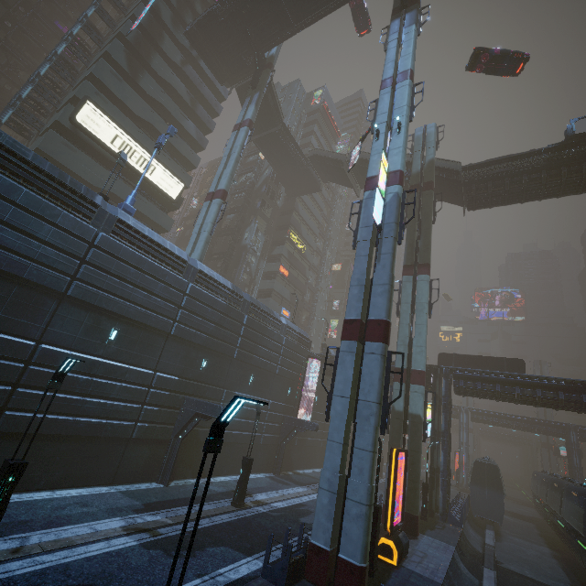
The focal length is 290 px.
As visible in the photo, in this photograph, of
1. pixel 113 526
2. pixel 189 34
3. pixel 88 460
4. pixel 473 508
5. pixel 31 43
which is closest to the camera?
pixel 113 526

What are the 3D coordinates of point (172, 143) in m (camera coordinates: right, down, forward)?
(-13.15, -16.35, 32.00)

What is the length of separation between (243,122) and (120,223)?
1927cm

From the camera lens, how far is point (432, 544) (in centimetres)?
1764

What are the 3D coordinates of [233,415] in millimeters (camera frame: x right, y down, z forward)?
(-1139, 2356, 5648)

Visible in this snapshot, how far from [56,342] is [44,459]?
5165mm

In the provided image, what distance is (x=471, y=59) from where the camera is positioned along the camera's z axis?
989 inches

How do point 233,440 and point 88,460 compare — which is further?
point 233,440

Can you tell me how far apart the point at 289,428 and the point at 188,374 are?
40.9 feet

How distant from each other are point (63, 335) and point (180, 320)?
6237 millimetres

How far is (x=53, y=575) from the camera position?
27.0 feet

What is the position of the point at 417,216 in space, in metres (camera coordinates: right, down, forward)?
(11.57, -7.13, 27.33)

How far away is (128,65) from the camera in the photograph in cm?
2820

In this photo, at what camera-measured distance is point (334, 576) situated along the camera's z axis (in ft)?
35.1

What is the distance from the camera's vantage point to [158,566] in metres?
9.68

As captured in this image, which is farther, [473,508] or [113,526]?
[473,508]

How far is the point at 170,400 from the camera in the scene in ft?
59.8

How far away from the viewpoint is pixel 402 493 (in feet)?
53.0

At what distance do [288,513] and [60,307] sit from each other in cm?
1671

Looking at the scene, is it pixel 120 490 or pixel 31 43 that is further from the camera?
pixel 31 43

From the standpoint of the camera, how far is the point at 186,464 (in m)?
19.3

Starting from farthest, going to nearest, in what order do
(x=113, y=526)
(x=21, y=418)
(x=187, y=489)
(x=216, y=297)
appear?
(x=216, y=297), (x=187, y=489), (x=21, y=418), (x=113, y=526)

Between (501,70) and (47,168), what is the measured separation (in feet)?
112
